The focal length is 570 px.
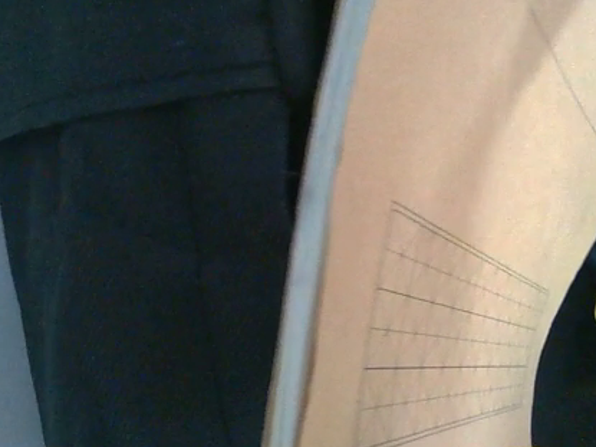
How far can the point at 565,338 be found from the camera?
0.24 m

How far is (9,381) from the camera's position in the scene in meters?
0.15

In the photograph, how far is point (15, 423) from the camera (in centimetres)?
15.1

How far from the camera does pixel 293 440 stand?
0.239ft
